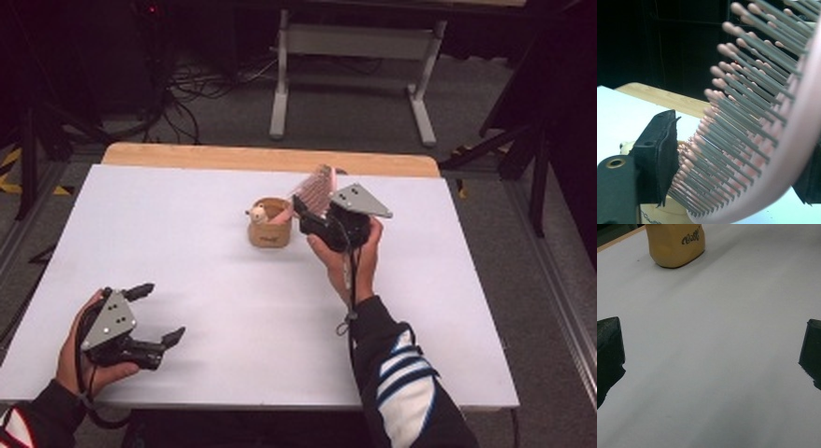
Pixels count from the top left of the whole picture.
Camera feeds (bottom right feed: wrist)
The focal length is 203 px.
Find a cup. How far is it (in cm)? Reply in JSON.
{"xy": [676, 246], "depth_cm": 26.7}
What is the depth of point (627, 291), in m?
0.270
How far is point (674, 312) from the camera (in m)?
0.221
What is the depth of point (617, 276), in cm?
30.9
